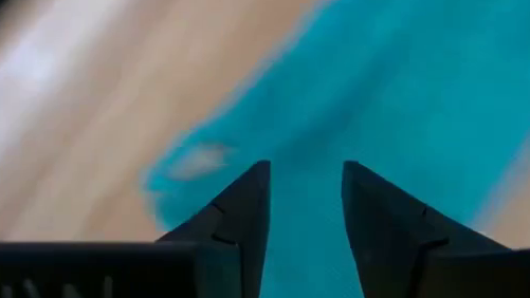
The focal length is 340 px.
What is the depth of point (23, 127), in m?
0.228
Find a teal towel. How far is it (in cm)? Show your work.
Position in the image: (420, 71)
Opposite edges: (320, 9), (491, 190)
Span in the image = sqrt((491 - 320)**2 + (190 - 9)**2) = 249 px
True span ~ 13.4 cm
Depth = focal length * true span / span in the image = 340 * 13.4 / 249 = 18.3 cm
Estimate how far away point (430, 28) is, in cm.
19.0
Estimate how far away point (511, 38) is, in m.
0.178
